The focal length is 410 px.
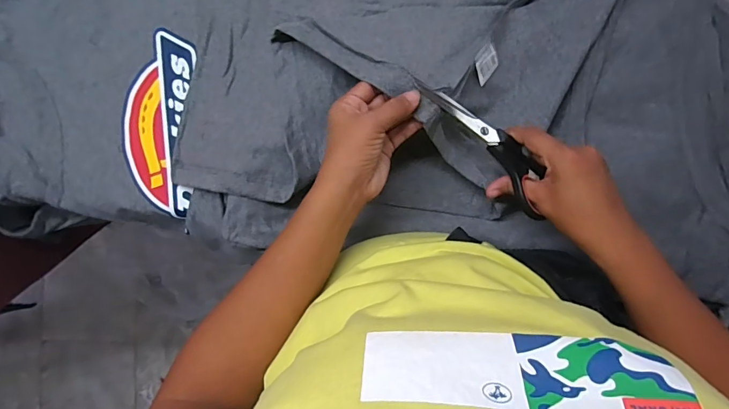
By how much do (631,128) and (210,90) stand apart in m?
0.445

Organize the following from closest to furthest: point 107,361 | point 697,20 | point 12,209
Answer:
point 697,20
point 12,209
point 107,361

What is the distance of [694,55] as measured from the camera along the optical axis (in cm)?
41.4

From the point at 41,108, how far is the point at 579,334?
1.910 feet

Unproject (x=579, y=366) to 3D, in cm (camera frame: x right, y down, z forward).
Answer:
(10.4, 7.9, 19.8)

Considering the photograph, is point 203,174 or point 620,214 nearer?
point 620,214

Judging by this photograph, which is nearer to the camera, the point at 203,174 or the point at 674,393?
the point at 674,393

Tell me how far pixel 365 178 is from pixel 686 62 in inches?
13.91

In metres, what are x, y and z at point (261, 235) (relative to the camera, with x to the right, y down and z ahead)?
(-0.108, 0.033, 0.429)

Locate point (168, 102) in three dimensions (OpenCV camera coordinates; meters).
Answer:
(-0.227, -0.118, 0.472)

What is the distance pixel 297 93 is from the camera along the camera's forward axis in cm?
41.3

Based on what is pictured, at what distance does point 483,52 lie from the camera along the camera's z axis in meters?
0.399

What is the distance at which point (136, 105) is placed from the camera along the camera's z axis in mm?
471

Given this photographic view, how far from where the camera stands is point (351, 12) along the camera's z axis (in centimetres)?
39.3

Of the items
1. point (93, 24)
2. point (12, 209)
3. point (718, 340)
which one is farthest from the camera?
point (12, 209)

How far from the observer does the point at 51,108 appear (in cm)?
47.6

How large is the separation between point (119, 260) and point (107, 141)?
102.2 cm

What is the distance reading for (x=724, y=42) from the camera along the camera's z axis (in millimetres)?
422

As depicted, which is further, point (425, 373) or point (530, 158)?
point (530, 158)

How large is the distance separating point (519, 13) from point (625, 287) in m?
0.281

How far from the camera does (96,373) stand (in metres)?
1.426

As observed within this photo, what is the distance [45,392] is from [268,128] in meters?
1.667

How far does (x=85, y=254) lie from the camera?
1.368 metres
